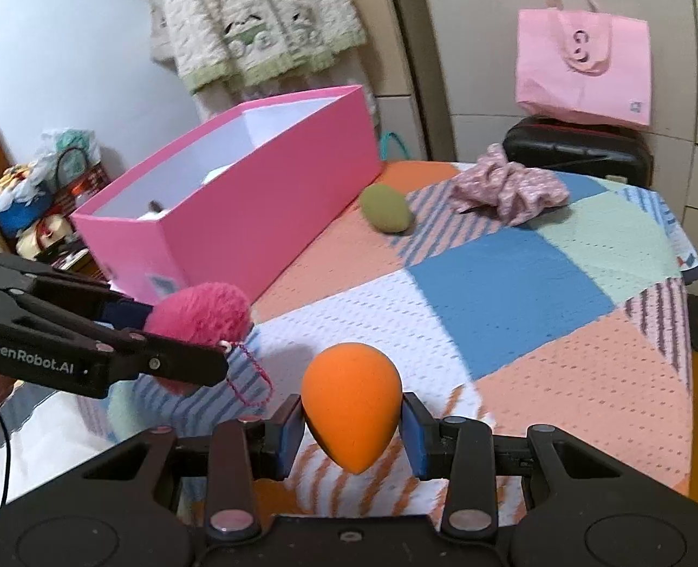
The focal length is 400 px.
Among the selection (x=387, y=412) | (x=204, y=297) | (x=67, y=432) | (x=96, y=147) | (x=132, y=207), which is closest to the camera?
(x=387, y=412)

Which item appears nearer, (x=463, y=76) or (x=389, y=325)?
(x=389, y=325)

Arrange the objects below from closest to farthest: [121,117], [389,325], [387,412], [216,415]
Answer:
[387,412] < [216,415] < [389,325] < [121,117]

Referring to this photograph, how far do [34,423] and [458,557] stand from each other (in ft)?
2.948

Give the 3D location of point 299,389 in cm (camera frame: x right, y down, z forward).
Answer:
(-3.1, 6.6, 24.7)

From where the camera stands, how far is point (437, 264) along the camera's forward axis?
1.017 ft

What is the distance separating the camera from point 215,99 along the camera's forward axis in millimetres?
953

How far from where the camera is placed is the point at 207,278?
0.285 meters

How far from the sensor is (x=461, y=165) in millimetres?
442

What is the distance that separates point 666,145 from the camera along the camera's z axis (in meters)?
0.742

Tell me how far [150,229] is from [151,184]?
0.219 m

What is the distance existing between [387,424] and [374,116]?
1.336 metres

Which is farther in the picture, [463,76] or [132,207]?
[463,76]

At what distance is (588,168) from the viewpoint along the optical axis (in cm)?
72.5

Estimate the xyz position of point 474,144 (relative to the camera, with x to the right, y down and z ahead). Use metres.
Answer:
(0.358, -0.406, 1.081)

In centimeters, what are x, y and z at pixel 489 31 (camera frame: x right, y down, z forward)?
(35.3, -64.8, 83.6)

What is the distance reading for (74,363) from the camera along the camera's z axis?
0.118 metres

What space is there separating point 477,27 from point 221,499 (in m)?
1.107

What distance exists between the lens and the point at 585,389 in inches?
7.58

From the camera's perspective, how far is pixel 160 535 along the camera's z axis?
0.047 m

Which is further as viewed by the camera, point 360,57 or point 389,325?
point 360,57

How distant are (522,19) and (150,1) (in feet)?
4.139

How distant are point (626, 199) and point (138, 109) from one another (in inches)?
61.37
